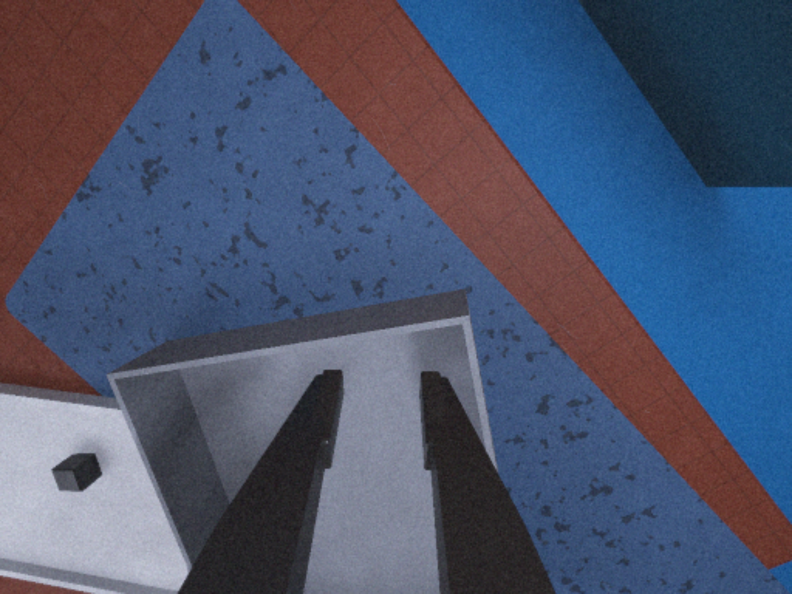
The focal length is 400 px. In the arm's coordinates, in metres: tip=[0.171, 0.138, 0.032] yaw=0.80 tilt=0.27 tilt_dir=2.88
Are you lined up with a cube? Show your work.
Cube: pixel (76, 472)
Where the gripper would land: (406, 313)
Offset right in the picture ≈ -0.210 m
Offset up in the picture ≈ -0.116 m
Picture right, in the arm's axes = (cos(yaw), sin(yaw)) = (cos(0.80), sin(0.80)) = (0.697, 0.717)
Picture up, in the arm's axes = (-sin(yaw), cos(yaw)) = (-0.717, 0.697)
Move = offset right * picture right + offset up * picture up = -0.210 * (0.697, 0.717) + (-0.116) * (-0.717, 0.697) = (-0.063, -0.231) m
Goal = tip + move = (0.171, 0.138) + (-0.063, -0.231) = (0.108, -0.093) m
Length of the move = sqrt((-0.063)^2 + (-0.231)^2) = 0.239 m
Lined up (within 0.02 m)? 0.239 >= 0.02, so no
